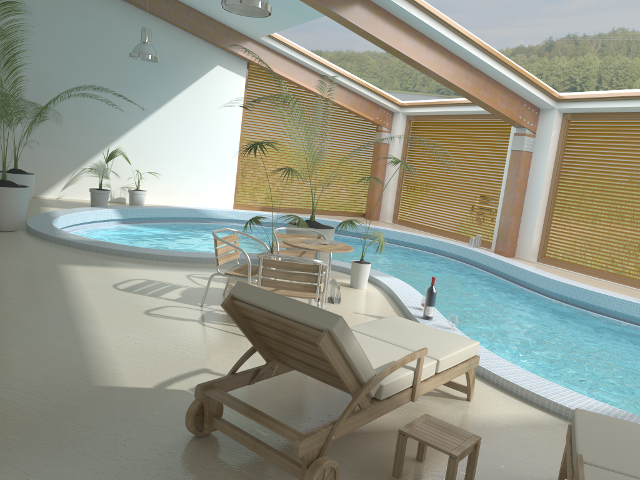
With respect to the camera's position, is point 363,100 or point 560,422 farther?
point 363,100

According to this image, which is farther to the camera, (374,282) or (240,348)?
(374,282)

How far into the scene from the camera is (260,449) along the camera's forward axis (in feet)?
8.84

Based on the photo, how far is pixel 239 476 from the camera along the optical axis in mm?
2654

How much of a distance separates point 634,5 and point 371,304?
15.4 meters

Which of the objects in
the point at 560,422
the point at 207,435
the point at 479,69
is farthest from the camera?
the point at 479,69

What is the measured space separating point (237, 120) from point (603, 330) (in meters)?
9.52

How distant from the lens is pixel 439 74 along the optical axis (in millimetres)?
9799

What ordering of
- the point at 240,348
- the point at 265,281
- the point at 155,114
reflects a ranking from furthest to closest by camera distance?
the point at 155,114 → the point at 265,281 → the point at 240,348

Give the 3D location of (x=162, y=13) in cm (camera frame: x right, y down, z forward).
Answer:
(-343, -494, 1209)

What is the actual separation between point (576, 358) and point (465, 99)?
836 centimetres

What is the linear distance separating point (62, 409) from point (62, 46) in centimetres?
1061

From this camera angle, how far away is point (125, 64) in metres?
12.2

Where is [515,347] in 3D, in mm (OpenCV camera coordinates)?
(2166, 1195, 6146)

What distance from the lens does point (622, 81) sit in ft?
54.6

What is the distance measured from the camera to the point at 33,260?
6384mm

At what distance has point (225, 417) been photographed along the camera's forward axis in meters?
3.22

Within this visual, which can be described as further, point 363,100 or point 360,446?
point 363,100

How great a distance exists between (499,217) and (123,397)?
33.3ft

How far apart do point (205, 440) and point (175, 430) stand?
0.19 meters

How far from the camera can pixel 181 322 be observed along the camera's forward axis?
481 cm

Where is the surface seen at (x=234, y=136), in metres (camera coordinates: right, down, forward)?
(-2.11, -2.56, 13.71)

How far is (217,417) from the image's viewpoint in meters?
2.92
